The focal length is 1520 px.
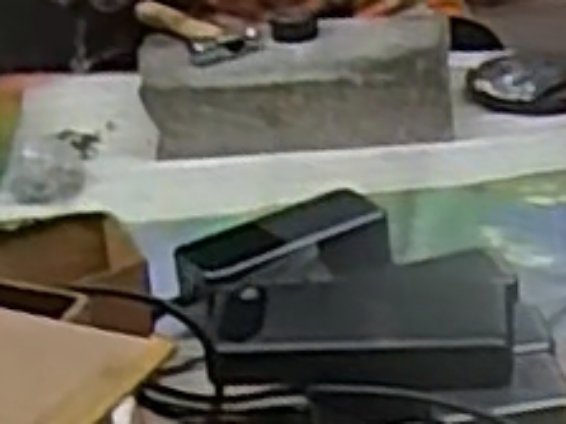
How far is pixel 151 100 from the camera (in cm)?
109.6

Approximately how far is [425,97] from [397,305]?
32.9 centimetres

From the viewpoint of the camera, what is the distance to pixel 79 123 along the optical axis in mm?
1166

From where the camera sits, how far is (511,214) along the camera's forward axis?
38.05 inches

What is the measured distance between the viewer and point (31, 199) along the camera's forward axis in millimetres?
1050

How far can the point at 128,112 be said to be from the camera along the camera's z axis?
1.193m

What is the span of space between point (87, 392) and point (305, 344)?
0.188 meters

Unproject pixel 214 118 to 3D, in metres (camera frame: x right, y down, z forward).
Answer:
(-0.047, -0.066, 1.080)

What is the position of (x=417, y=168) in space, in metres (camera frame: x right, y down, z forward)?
(0.096, -0.031, 1.076)

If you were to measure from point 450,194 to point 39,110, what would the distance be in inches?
14.09

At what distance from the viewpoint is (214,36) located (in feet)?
3.740

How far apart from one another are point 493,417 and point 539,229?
0.884 feet

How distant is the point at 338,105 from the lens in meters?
1.073

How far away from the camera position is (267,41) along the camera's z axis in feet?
3.735

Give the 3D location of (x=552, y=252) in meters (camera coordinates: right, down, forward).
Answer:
(0.166, 0.025, 0.928)

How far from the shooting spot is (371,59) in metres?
1.113

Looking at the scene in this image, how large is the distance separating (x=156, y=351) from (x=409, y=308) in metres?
0.201
